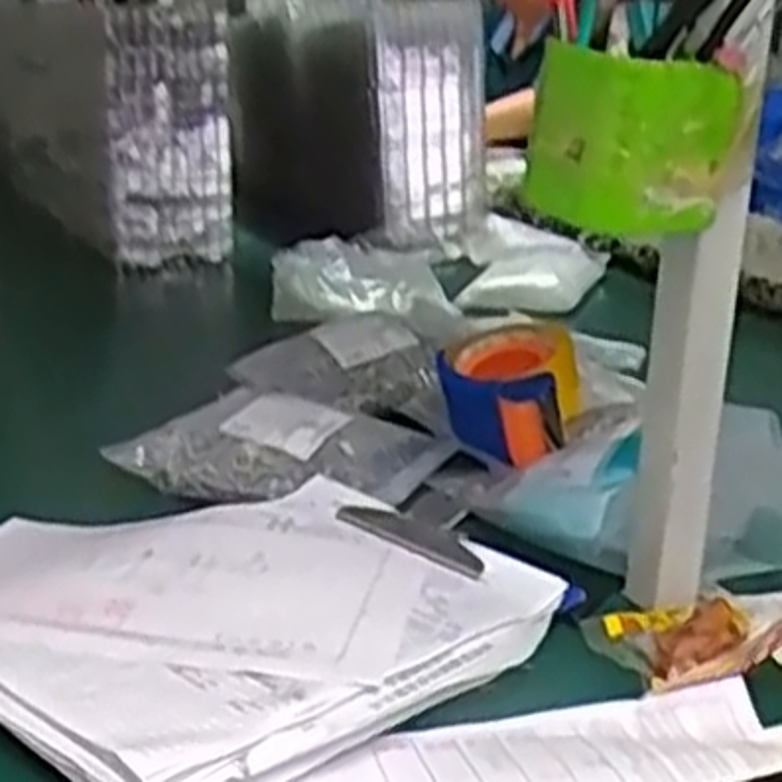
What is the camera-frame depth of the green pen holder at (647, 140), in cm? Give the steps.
Edges: (536, 95), (744, 127)
True size across the view ≈ 10.3 cm
Size in the image = sqrt((744 - 536)^2 + (127 - 95)^2) = 210 px
Focal length ≈ 1330 px
Distance from the camera = focal length * true size / size in the image = 1330 * 10.3 / 210 = 65.2 cm
